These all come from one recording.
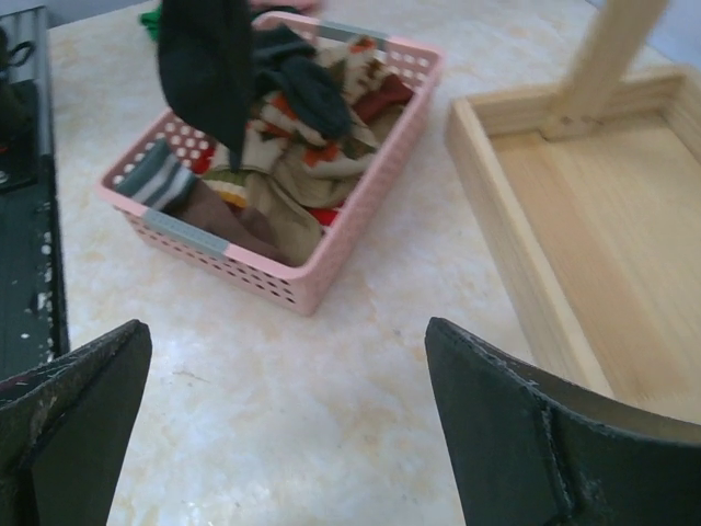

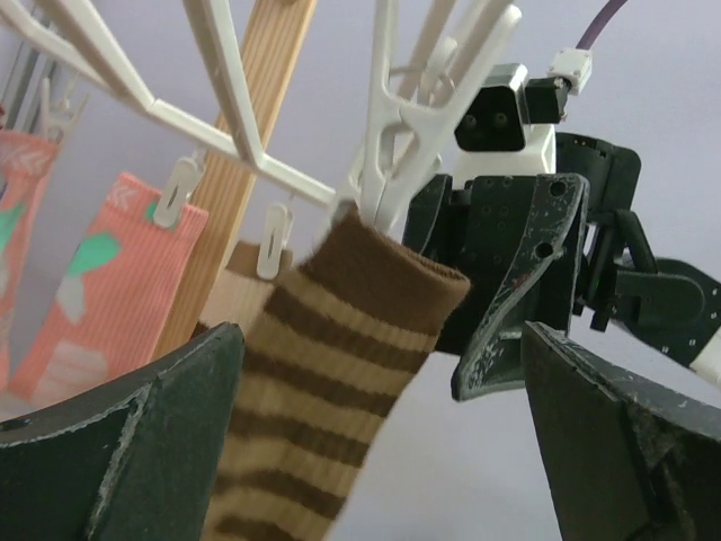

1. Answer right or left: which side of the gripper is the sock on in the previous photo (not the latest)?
left
